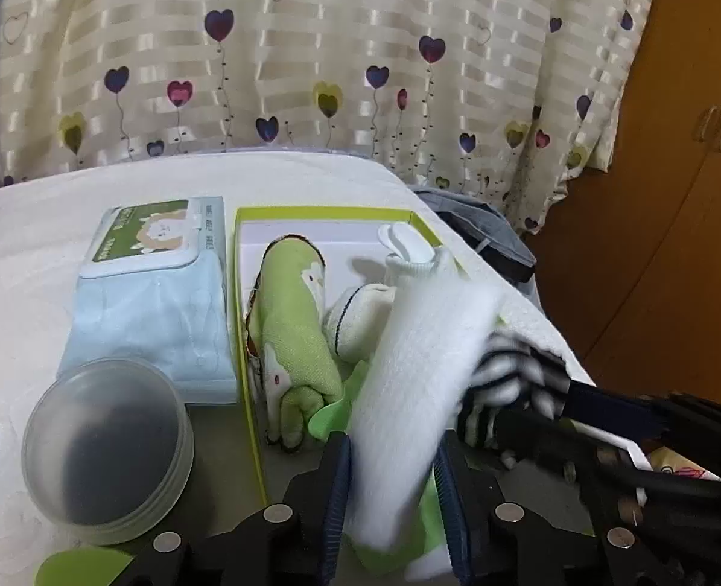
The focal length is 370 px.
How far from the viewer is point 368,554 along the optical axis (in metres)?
0.118

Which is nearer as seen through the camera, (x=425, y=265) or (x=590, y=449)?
(x=590, y=449)

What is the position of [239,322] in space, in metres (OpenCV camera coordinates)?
(-0.059, 0.013, 0.174)

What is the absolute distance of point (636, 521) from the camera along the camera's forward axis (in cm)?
6.4

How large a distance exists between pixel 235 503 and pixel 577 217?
1.015 m

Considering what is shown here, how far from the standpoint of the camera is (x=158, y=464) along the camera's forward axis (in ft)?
0.318

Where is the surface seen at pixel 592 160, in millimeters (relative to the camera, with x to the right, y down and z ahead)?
(584, -368, 785)

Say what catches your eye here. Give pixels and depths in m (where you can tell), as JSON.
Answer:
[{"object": "light blue cloth", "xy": [149, 328], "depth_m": 0.143}, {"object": "round clear container", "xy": [107, 448]}, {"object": "fluffy white sock", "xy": [420, 370], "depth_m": 0.114}, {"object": "green-rimmed box", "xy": [324, 213], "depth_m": 0.299}]

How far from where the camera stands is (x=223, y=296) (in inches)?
6.42

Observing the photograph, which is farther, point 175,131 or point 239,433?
point 175,131

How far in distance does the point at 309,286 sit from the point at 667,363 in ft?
2.935

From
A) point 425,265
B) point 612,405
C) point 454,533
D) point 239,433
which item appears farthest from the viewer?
point 425,265

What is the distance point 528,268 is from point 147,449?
0.657 metres

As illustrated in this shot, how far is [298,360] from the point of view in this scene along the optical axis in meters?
0.140

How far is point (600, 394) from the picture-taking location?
0.441 feet

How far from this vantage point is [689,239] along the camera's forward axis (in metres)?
0.582

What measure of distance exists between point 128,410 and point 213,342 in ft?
0.174

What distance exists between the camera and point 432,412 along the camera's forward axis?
10.8cm
